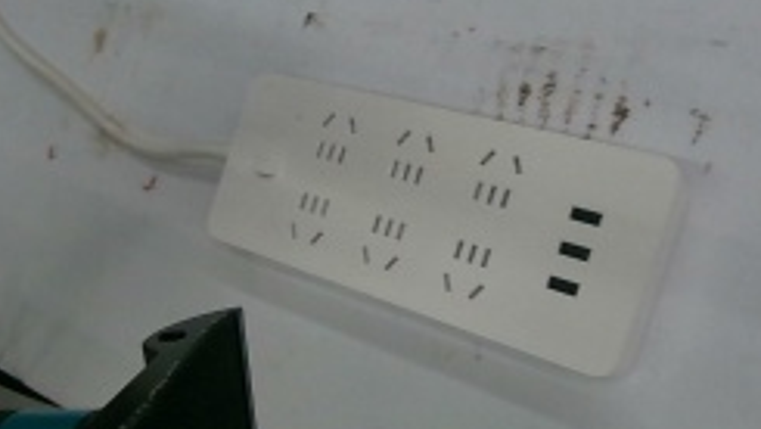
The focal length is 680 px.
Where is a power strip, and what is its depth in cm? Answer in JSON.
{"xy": [492, 222], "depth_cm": 27.4}
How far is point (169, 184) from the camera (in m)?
0.392
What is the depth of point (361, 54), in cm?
34.5
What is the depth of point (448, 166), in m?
0.285
